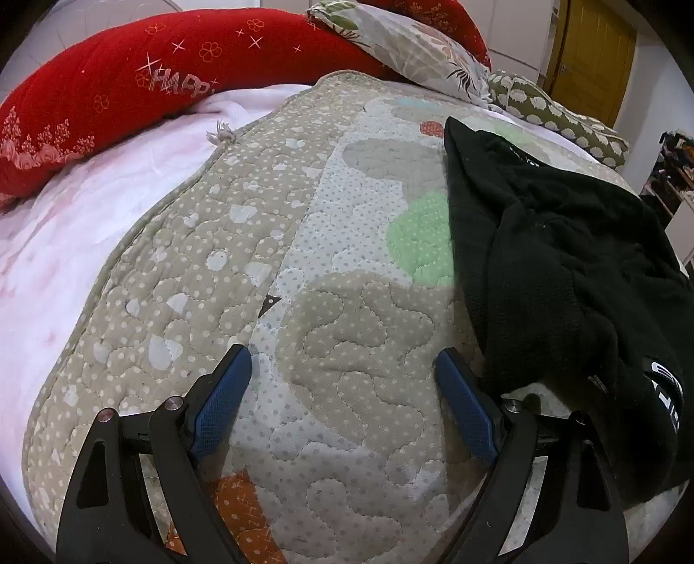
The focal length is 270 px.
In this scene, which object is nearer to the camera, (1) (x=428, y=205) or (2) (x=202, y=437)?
(2) (x=202, y=437)

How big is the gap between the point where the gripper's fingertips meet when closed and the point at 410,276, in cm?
5.2

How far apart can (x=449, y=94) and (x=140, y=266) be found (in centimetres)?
57.8

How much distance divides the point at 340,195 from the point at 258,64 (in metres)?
0.373

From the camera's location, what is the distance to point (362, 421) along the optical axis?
9.3 centimetres

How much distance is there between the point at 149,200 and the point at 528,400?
0.293 metres

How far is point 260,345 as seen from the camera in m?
0.110

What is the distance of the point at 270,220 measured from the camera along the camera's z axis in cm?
15.5

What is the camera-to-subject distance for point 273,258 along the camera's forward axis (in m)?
0.139

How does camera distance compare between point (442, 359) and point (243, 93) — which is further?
point (243, 93)

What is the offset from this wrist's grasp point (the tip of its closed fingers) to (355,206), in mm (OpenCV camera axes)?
(8, -85, 38)

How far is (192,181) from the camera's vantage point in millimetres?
159

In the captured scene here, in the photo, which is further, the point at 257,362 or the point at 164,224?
the point at 164,224

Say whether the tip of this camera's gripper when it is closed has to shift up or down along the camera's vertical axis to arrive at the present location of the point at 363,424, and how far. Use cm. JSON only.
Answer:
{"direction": "down", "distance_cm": 1.9}

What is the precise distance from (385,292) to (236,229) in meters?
0.094

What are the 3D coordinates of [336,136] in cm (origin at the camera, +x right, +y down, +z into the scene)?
(-0.7, -13.9, 22.8)

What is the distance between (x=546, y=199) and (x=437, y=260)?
124 mm

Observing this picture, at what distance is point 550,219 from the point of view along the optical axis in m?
0.146

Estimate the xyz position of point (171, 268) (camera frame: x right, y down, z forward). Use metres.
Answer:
(-0.095, -0.008, 0.125)

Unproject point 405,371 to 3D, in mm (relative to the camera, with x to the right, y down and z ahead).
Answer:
(26, 37, 106)

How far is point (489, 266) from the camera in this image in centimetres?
11.7

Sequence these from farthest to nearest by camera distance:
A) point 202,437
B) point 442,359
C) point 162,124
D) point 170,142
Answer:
point 162,124 → point 170,142 → point 442,359 → point 202,437

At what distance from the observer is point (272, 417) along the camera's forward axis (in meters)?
0.091

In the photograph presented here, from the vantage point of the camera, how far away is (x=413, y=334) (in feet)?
0.382

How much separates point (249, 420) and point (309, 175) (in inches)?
6.49

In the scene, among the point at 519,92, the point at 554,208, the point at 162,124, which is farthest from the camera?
the point at 519,92

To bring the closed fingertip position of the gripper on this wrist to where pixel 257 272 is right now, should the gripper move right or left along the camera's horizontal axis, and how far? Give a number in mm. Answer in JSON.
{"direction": "left", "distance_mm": 44}
